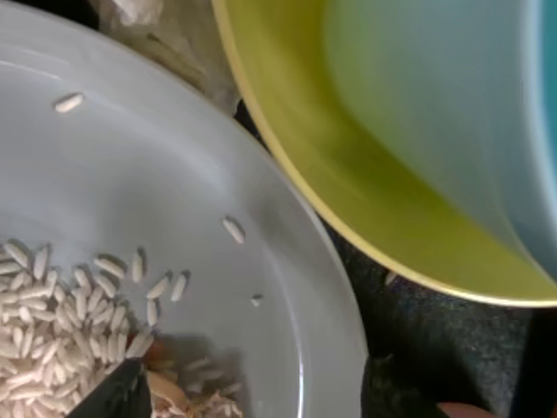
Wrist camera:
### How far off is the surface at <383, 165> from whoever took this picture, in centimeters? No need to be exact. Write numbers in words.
Twelve centimetres.

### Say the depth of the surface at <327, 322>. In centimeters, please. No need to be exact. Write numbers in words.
Thirteen centimetres.

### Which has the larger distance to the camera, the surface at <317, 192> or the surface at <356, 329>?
The surface at <356, 329>.

